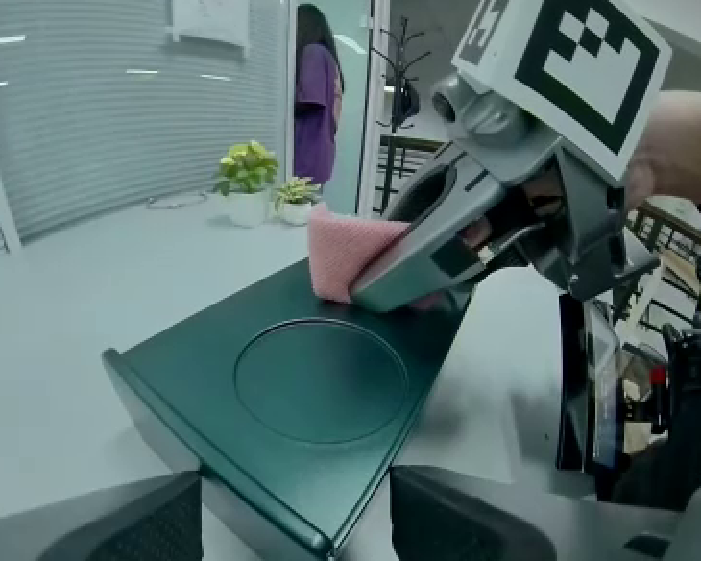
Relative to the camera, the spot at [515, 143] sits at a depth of 11.0 cm.
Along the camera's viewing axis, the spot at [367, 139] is 196.0 cm out.
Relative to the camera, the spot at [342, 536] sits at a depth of 7.4 cm.
